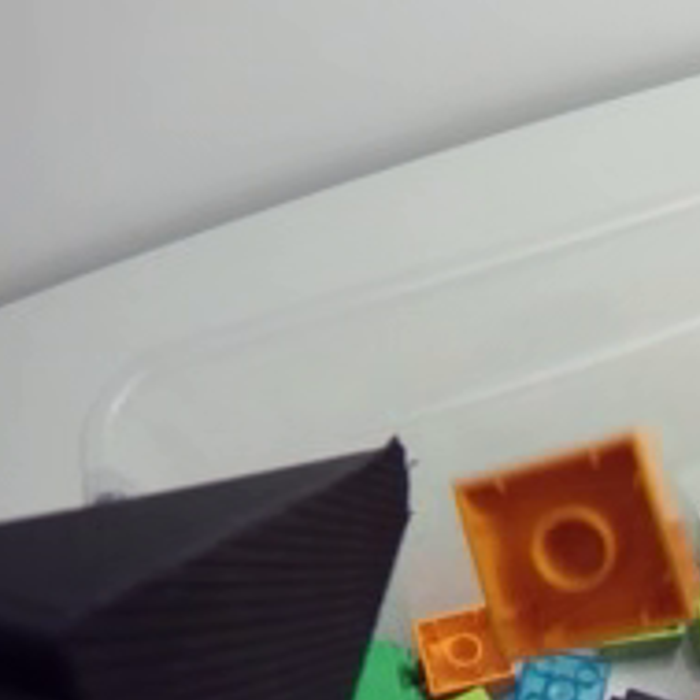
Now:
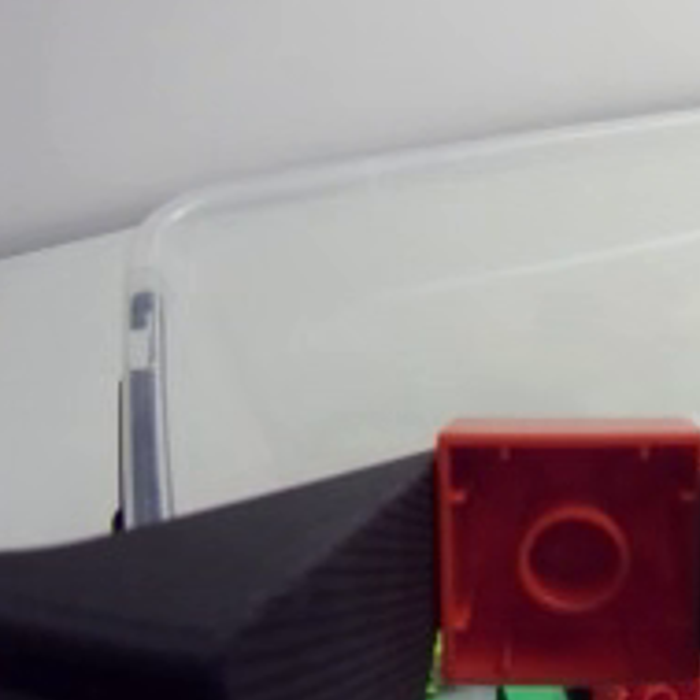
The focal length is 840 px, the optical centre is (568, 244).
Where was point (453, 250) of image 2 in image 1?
[450, 372]
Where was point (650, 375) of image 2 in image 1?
[679, 446]
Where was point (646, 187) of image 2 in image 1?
[664, 274]
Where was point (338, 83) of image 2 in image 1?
[322, 83]
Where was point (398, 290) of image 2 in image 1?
[394, 419]
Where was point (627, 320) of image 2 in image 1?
[652, 402]
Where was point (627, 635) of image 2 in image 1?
moved
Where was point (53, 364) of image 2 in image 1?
[59, 428]
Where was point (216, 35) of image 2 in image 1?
[183, 52]
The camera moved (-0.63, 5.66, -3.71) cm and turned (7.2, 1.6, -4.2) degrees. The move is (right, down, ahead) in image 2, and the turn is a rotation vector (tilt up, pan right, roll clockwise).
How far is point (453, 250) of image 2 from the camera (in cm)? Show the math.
Match in image 1: (450, 372)
Lens distortion: small
With the camera's turn undone = (450, 372) rotated by (-7.2, -1.6, 4.2) degrees = (409, 473)
Parallax in y = 473 - 250 = 223 px
Pixels from centre = 473 - 244 = 229 px
Depth = (focal length * move down - pixels from centre * move ahead) / parallax = (840 * 5.66 - 229 * (-3.71)) / 223 = (4754.4 - (-849.59)) / 223 = 5603.99 / 223 = 25.1 cm
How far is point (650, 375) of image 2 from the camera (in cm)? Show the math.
Match in image 1: (679, 446)
Lens distortion: small
With the camera's turn undone = (679, 446) rotated by (-7.2, -1.6, 4.2) degrees = (640, 568)
Parallax in y = 568 - 375 = 193 px
Pixels from centre = 568 - 244 = 324 px
Depth = (focal length * move down - pixels from centre * move ahead) / parallax = (840 * 5.66 - 324 * (-3.71)) / 193 = (4754.4 - (-1202.04)) / 193 = 5956.44 / 193 = 30.9 cm
